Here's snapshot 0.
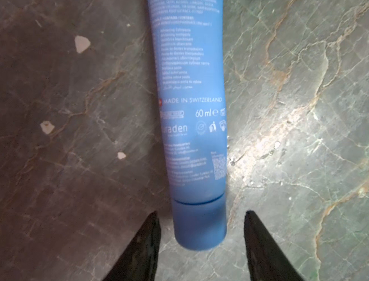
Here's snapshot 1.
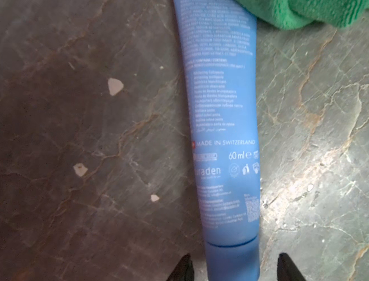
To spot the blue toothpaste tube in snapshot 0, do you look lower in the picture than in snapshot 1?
no
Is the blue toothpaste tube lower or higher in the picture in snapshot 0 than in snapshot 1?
higher
